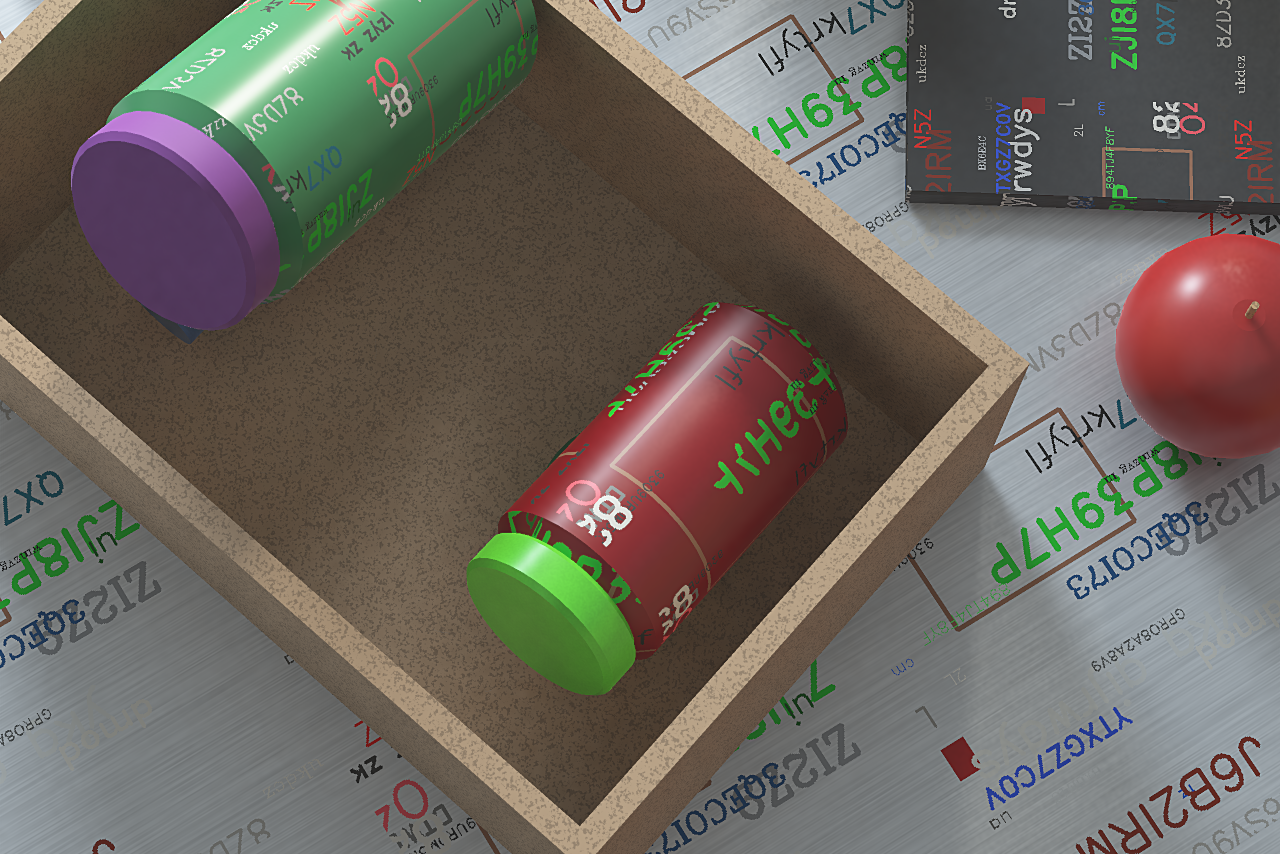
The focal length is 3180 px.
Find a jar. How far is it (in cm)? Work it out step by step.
Location: (285, 142)
Opposite edges: (219, 23), (382, 207)
Size in the image = sqrt((382 - 219)^2 + (207 - 23)^2) = 246 px
True size ≈ 7.1 cm
Distance from the camera = focal length * true size / size in the image = 3180 * 7.1 / 246 = 91.8 cm
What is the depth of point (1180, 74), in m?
1.086
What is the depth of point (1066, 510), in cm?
105.5
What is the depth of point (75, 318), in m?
1.067
